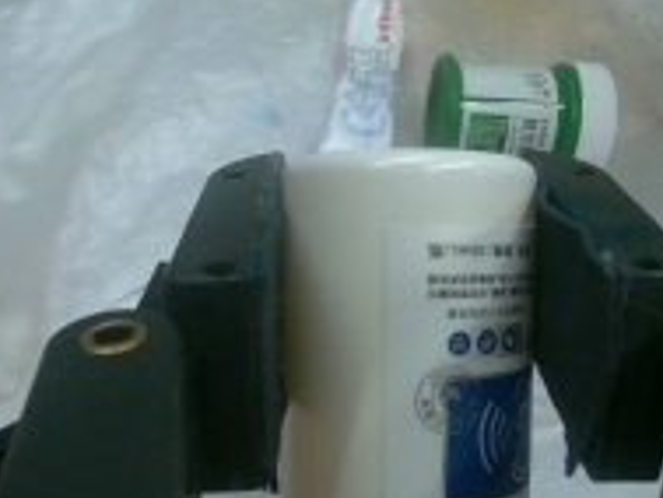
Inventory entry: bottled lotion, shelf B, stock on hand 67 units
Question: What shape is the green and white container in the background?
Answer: It is a short cylinder, lying on its side.

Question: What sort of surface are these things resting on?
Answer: They are on a pale, whitish surface that looks wrinkled and a bit shiny, like plastic sheeting.

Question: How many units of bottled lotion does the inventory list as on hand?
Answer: 67 units

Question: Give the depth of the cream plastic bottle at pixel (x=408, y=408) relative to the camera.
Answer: 9.3 centimeters or so.

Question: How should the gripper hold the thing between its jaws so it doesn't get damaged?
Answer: Squeeze its sides firmly enough that it doesn't slip, but gently enough not to dent it.

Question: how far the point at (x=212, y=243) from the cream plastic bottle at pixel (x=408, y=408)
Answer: Just about 3.1 centimeters.

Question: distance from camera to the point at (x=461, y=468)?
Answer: Roughly 9.3 centimeters.

